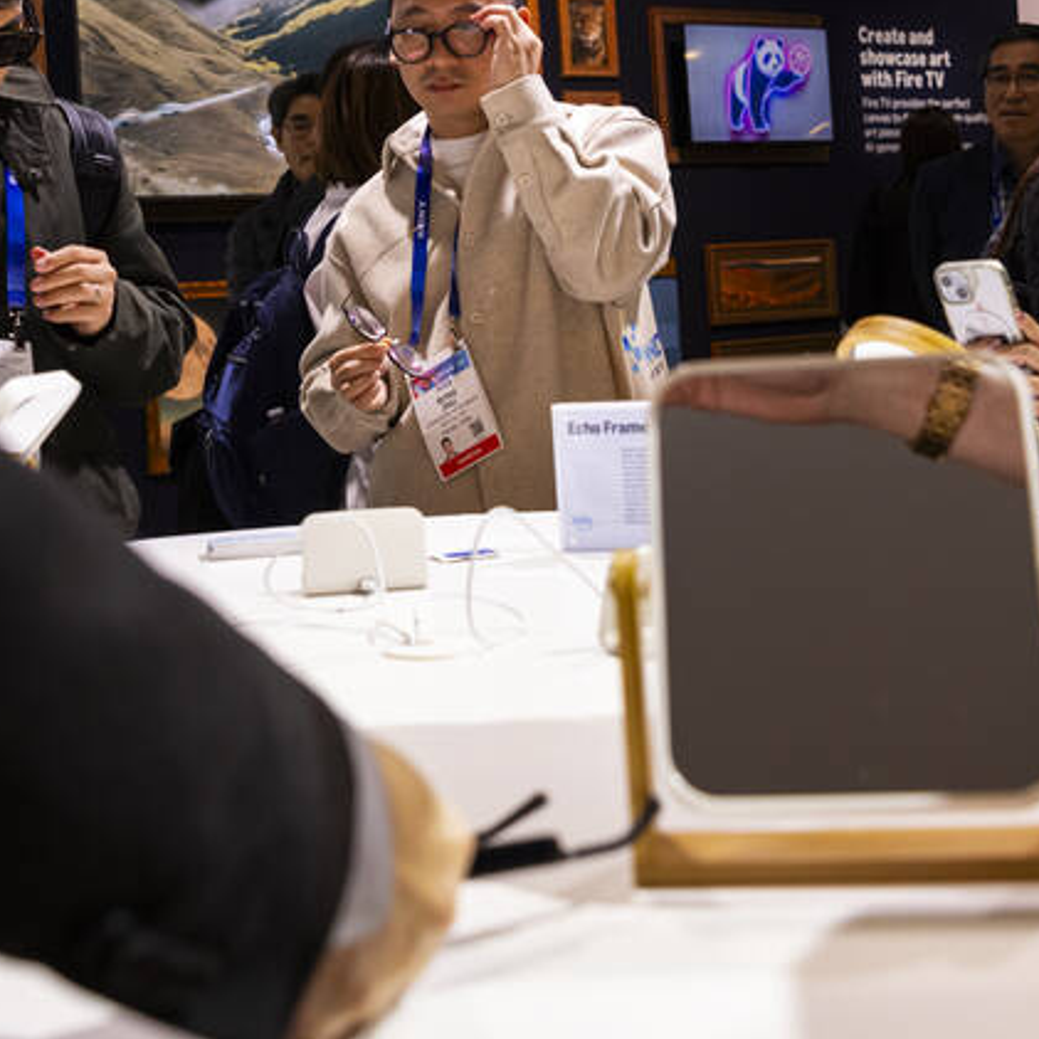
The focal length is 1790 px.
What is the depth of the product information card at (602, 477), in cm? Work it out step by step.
Edges: (600, 402), (605, 553)
Real size ≈ 17.7 cm
Size in pixels = √((605 − 600)² + (553 − 402)²) = 151 px
Depth = focal length × real size ÷ size in pixels = 1790 × 17.7 ÷ 151 = 209.8 cm
